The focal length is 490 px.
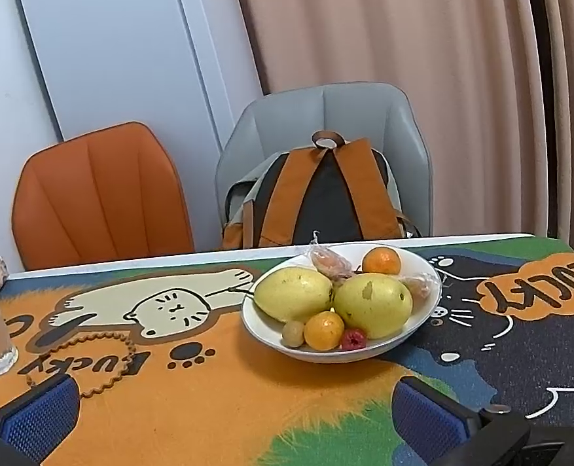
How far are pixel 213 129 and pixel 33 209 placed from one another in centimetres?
52.9

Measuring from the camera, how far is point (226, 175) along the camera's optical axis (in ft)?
3.483

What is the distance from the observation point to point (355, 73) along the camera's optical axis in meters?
1.606

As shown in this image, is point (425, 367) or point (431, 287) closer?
point (425, 367)

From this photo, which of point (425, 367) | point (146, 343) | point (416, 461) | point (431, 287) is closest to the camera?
point (416, 461)

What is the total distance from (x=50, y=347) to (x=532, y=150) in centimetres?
158.0

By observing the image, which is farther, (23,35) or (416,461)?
(23,35)

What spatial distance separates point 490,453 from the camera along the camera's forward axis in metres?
0.073

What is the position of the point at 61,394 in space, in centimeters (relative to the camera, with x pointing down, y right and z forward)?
(4.0, -5.6, 10.9)

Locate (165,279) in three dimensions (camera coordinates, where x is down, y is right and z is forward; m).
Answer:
(0.067, -0.174, 0.687)

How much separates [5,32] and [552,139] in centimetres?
180.4

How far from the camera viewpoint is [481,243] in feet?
2.000

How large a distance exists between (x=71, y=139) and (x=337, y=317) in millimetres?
1110

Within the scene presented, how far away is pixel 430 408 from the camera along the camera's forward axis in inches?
4.18

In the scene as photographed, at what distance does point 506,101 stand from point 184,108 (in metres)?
1.048

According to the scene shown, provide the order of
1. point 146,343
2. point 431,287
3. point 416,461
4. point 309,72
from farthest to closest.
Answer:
point 309,72
point 146,343
point 431,287
point 416,461

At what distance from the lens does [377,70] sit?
1587mm

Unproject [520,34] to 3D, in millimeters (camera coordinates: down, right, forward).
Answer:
(-655, 782, 1385)

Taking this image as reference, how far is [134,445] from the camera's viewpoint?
1.286ft

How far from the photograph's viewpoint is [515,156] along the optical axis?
5.116ft

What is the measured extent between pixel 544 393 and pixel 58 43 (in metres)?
1.396

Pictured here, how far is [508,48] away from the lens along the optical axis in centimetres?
140.7

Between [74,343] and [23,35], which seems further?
[23,35]
